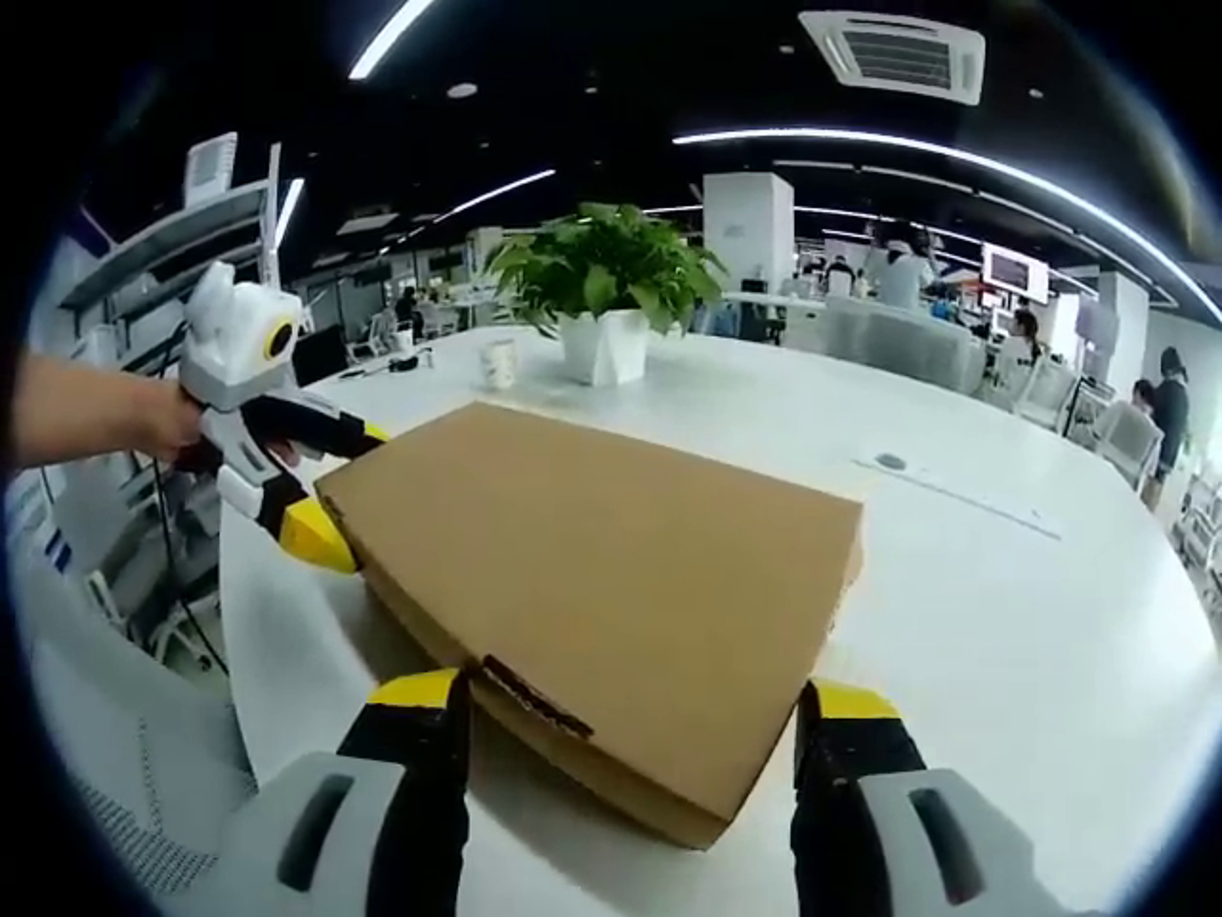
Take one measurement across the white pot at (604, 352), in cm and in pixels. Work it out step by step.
True span: about 13.5 cm
Opposite edges: (565, 352), (645, 345)
Span in the image = sqrt((645 - 565)^2 + (352 - 345)^2) = 80 px
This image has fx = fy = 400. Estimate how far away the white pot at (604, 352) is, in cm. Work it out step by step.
Distance = focal length * true span / span in the image = 400 * 13.5 / 80 = 67.5 cm
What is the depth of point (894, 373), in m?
0.884
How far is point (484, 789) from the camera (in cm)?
14.0
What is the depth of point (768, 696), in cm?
8.6
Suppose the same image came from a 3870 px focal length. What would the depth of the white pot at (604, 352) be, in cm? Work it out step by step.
Distance = focal length * true span / span in the image = 3870 * 13.5 / 80 = 653.1 cm
